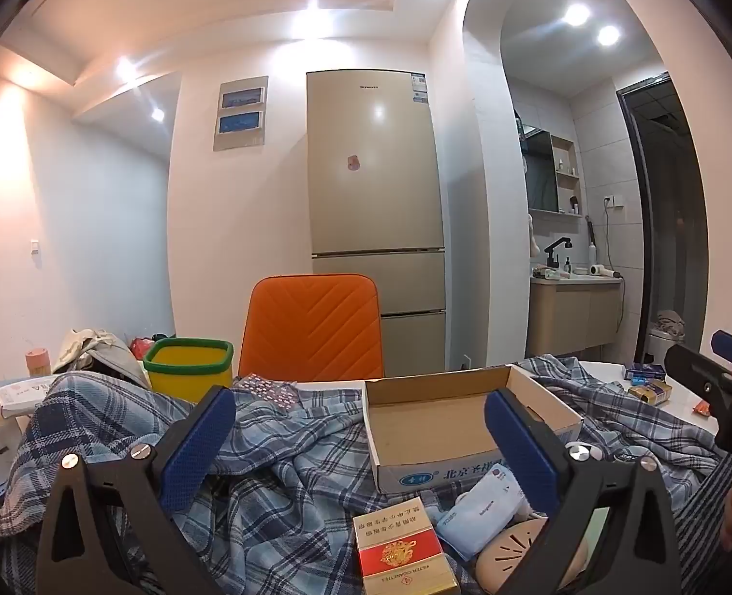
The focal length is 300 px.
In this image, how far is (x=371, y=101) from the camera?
102.1cm

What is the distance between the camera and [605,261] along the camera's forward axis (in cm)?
161.1

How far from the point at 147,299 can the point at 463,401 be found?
3.411 metres

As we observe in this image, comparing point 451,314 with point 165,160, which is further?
point 165,160

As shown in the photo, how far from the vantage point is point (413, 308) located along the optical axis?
114.9cm

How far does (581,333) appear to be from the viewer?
1.357 metres

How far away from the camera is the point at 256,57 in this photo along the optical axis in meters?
1.349

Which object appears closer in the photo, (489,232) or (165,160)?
(489,232)

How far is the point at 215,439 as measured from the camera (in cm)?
8.2

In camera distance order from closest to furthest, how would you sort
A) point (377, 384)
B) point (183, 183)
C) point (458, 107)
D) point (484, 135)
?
point (377, 384), point (484, 135), point (458, 107), point (183, 183)

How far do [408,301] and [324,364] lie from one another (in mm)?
537

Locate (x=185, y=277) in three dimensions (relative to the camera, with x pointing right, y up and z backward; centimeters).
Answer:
(-105.0, 12.1, -150.6)

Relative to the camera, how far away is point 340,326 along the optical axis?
701mm

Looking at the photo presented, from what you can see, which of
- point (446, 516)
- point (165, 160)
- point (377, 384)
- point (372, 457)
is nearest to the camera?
point (446, 516)

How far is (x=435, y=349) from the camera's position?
3.882 feet

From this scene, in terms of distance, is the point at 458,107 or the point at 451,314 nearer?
the point at 458,107

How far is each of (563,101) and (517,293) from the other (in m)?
1.840

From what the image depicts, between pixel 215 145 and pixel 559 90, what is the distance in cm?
253.9

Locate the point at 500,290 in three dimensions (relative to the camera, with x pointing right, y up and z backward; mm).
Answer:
(616, 36, -1262)

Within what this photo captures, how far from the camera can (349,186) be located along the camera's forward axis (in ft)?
3.483

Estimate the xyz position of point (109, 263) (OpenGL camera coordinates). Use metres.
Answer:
(-2.508, 0.349, -2.090)

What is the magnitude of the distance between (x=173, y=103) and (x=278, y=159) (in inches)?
56.78

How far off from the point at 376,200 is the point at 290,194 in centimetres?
66.1
